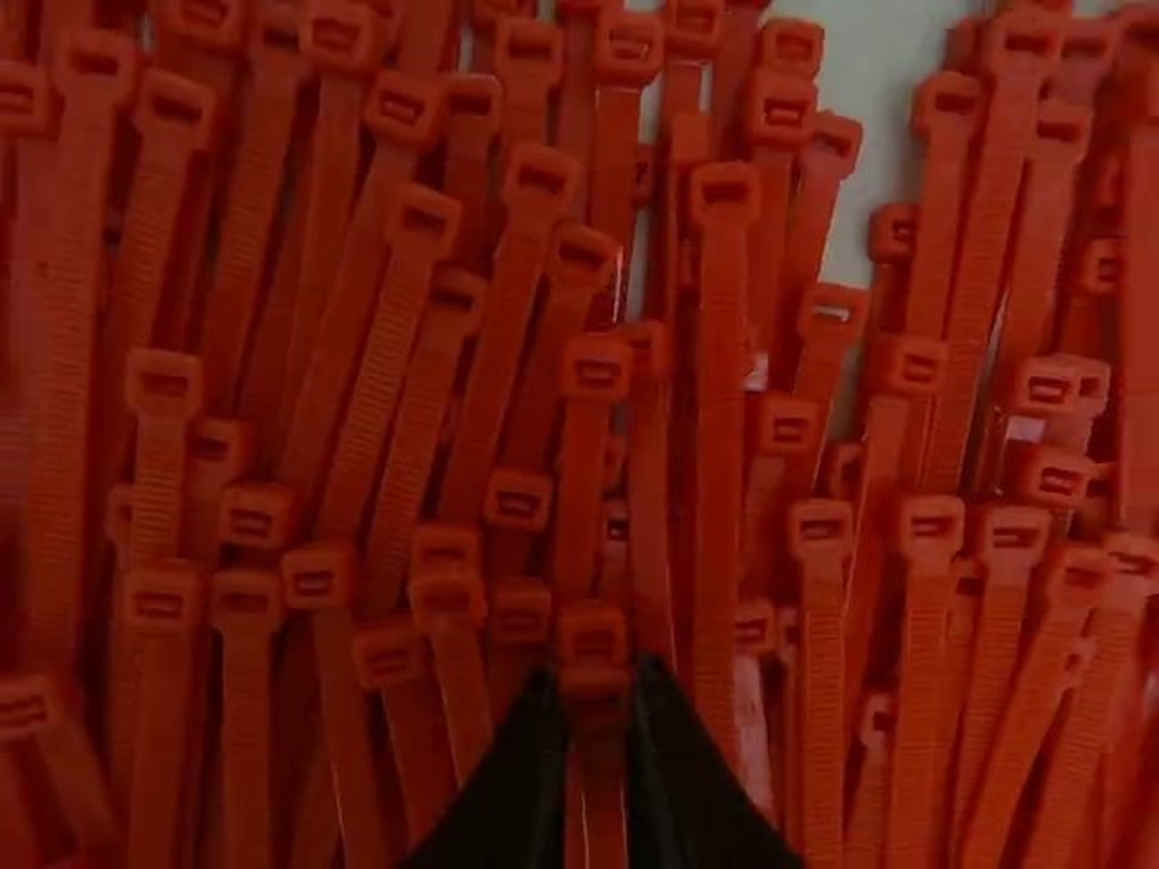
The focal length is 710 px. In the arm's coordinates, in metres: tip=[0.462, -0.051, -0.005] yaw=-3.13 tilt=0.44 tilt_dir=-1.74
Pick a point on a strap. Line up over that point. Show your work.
Strap: at (540, 181)
Where the gripper would land: (596, 688)
Error right in the picture ≈ -0.007 m
Error up in the picture ≈ 0.070 m
Picture right, in the arm's axes = (cos(yaw), sin(yaw)) = (cos(-3.13), sin(-3.13)) = (-1.000, -0.012)
Picture up, in the arm's axes = (-sin(yaw), cos(yaw)) = (0.012, -1.000)
Move = error right · picture right + error up · picture up = -0.007 · (-1.000, -0.012) + 0.070 · (0.012, -1.000) = (0.008, -0.070) m
Target = tip + move = (0.462, -0.051) + (0.008, -0.070) = (0.470, -0.121) m
Distance to move = √(0.008² + (-0.070)²) = 0.070 m
Lined up already (within 0.02 m)? 0.070 ≥ 0.02, so no
